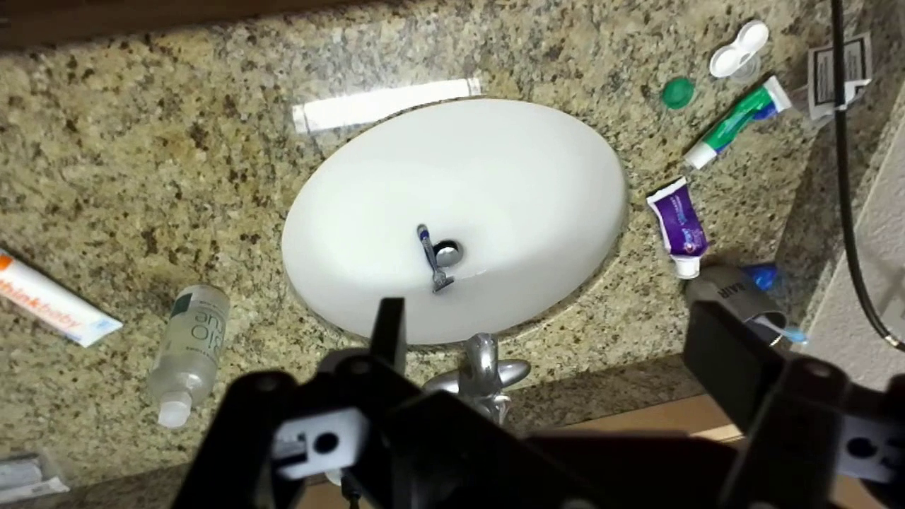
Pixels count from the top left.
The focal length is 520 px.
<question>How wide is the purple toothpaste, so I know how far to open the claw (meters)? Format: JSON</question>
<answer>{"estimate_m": 0.048}</answer>
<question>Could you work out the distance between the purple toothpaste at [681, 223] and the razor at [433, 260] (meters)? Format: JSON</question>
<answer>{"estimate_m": 0.306}</answer>
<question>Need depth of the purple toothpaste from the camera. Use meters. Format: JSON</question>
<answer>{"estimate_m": 0.630}</answer>
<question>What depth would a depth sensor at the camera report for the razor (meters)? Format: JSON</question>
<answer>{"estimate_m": 0.653}</answer>
